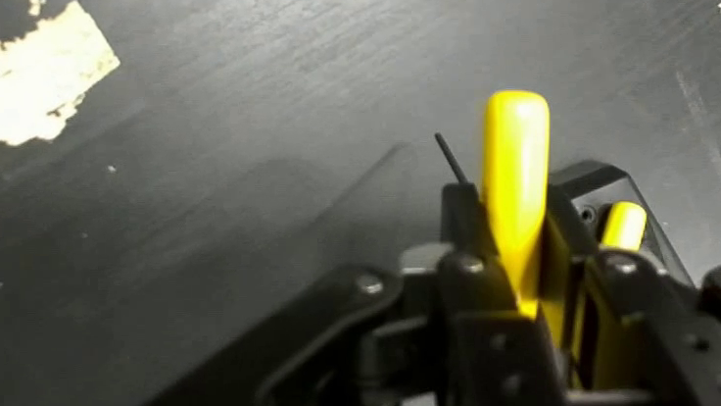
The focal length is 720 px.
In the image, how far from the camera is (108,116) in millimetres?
240

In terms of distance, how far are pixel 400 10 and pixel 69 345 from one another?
0.166 metres

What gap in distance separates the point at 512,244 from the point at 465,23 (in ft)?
0.483

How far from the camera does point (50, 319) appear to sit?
24.3 cm

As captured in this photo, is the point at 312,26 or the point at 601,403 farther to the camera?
the point at 312,26

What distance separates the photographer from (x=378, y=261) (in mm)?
277

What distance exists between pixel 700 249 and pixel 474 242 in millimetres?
234

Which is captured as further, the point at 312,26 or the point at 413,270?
the point at 312,26

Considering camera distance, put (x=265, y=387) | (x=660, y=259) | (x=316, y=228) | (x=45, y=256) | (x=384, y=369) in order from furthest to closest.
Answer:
(x=660, y=259) > (x=316, y=228) > (x=45, y=256) > (x=384, y=369) > (x=265, y=387)

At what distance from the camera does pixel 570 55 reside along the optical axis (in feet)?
0.958

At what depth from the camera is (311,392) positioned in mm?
103

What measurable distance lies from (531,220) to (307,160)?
127 millimetres

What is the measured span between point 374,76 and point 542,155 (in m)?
0.126

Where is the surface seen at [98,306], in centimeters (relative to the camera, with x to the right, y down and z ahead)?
(-8.9, 3.5, 24.7)

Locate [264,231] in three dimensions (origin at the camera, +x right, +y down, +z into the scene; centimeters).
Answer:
(-3.5, 1.0, 26.2)

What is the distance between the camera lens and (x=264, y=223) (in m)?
0.261

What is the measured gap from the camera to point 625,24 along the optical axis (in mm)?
298

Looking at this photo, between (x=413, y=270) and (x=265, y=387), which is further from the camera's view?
(x=413, y=270)

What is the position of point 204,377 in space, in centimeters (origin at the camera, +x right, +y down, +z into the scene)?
(-2.1, 2.3, 9.9)

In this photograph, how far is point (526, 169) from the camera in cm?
14.9

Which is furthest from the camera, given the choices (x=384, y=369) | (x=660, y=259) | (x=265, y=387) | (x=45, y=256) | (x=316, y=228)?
(x=660, y=259)

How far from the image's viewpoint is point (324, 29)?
0.848 feet
